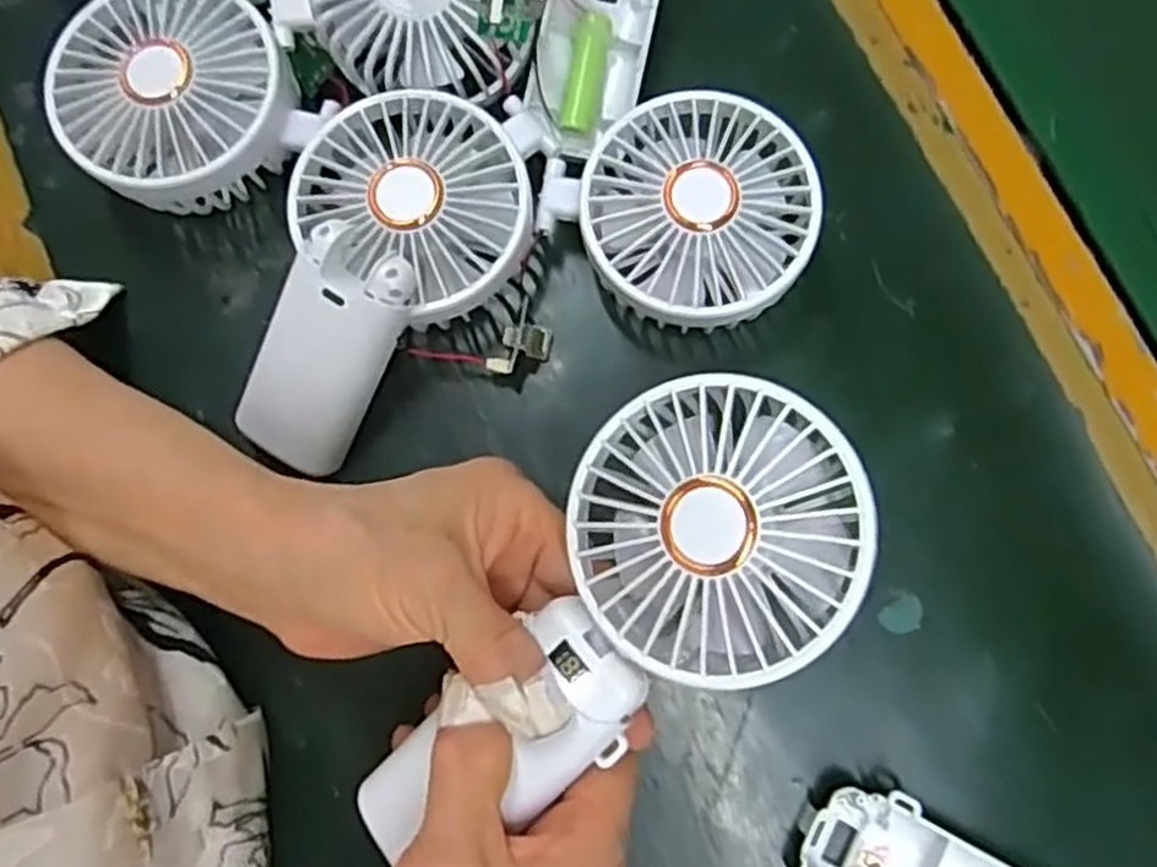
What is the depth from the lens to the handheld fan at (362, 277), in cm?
32.1
